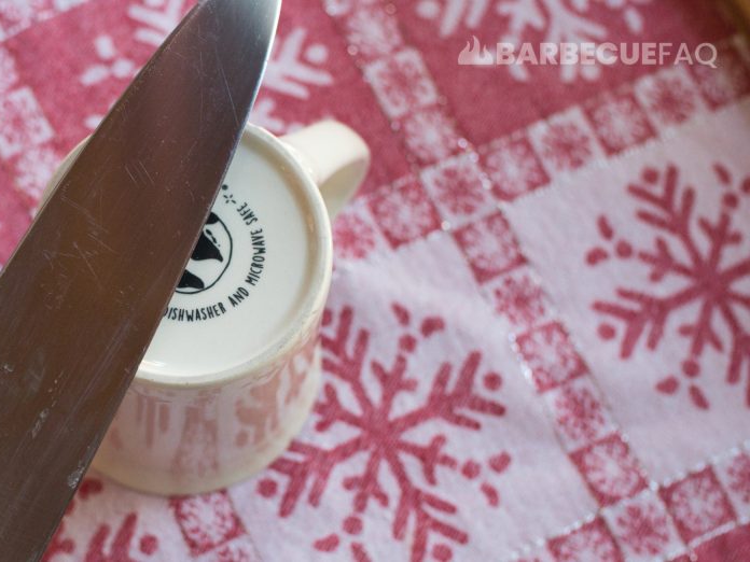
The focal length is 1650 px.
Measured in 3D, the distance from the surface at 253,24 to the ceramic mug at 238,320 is 3.4 in.
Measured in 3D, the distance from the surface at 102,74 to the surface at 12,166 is 1.9 in.
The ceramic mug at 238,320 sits 19.0 in from the camera.
